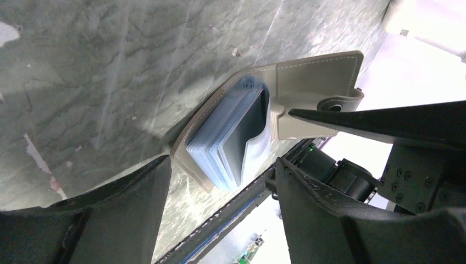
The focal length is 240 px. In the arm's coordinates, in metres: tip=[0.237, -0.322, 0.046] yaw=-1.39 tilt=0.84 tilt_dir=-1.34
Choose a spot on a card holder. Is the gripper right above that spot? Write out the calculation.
Card holder: at (309, 82)
Going straight down, the gripper lands at: (212, 153)
Error right in the picture: about 0.086 m
Error up in the picture: about 0.016 m
Picture right, in the arm's axes = (cos(yaw), sin(yaw)) = (cos(-1.39), sin(-1.39)) = (0.180, -0.984)
Picture up, in the arm's axes = (-sin(yaw), cos(yaw)) = (0.984, 0.180)
Move = error right * picture right + error up * picture up = 0.086 * (0.180, -0.984) + 0.016 * (0.984, 0.180) = (0.031, -0.082) m
New position = tip + move = (0.237, -0.322) + (0.031, -0.082) = (0.268, -0.404) m
Length of the move = sqrt(0.031^2 + (-0.082)^2) = 0.088 m
Lined up (within 0.02 m)? 0.088 >= 0.02, so no
